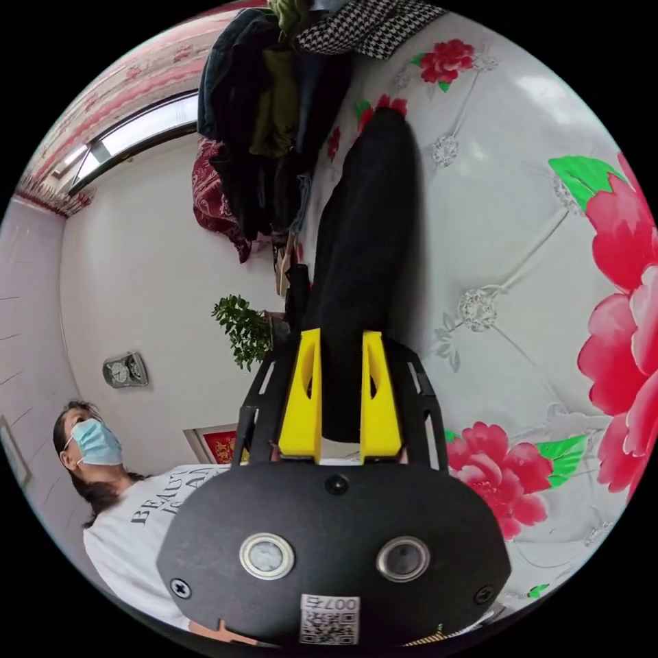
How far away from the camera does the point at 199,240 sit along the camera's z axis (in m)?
0.983

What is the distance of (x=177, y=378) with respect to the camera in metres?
1.077

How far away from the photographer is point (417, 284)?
0.519 feet

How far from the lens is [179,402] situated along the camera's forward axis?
1.102m

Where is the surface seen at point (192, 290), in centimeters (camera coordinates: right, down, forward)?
(-88.1, -28.6, 102.7)

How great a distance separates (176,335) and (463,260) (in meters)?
1.447

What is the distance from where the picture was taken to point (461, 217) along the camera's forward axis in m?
0.100

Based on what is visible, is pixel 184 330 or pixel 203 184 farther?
pixel 184 330

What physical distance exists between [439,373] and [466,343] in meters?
0.040

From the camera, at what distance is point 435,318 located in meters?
0.146

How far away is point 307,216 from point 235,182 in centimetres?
22.7

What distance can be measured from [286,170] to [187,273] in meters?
1.020

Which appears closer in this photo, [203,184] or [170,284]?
[203,184]

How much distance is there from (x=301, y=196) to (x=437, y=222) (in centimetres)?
47.3

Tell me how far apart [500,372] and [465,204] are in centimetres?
11.3

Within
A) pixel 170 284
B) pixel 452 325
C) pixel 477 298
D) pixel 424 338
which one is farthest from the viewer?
pixel 170 284

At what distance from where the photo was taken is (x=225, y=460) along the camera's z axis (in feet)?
4.556

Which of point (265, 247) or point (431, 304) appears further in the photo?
point (265, 247)

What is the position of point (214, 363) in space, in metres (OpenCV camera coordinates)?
(-0.774, 0.190, 1.151)

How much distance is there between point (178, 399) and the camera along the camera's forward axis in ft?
3.602

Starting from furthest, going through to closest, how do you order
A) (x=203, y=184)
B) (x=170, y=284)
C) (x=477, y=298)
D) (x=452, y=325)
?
(x=170, y=284) > (x=203, y=184) > (x=452, y=325) > (x=477, y=298)

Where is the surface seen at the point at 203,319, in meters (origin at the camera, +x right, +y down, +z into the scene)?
(-0.811, -0.104, 1.081)

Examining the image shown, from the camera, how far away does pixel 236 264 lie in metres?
1.080
